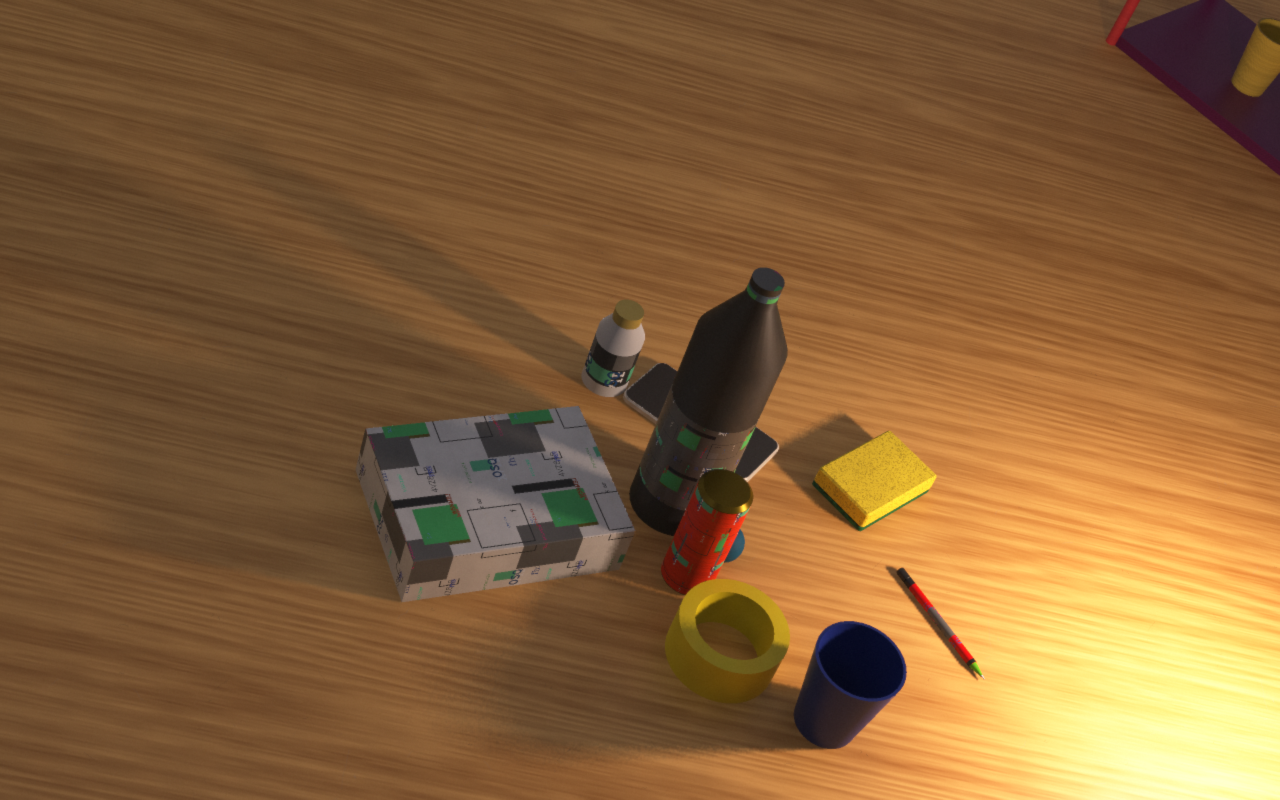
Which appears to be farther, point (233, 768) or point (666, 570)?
point (666, 570)

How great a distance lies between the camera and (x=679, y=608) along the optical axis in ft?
5.54

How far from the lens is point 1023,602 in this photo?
187.4 cm

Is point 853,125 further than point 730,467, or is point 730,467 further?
point 853,125

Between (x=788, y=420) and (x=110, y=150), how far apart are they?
0.78 meters

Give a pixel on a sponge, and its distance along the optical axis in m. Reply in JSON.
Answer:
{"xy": [874, 480], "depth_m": 1.897}

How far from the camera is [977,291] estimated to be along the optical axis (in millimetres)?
2202

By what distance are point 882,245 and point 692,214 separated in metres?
0.24

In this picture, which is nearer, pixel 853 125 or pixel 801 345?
pixel 801 345

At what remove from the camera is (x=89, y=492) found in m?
1.66

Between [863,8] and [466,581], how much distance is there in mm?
1229

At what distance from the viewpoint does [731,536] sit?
1702mm

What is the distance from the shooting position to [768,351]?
1.65 metres

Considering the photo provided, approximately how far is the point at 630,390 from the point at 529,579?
0.28m

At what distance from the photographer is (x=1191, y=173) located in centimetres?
250.3

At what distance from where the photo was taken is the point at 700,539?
1.70m

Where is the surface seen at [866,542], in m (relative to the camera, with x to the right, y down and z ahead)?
(0.230, 0.145, 1.873)

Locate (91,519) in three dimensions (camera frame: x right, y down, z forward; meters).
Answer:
(-0.488, 0.106, 1.639)
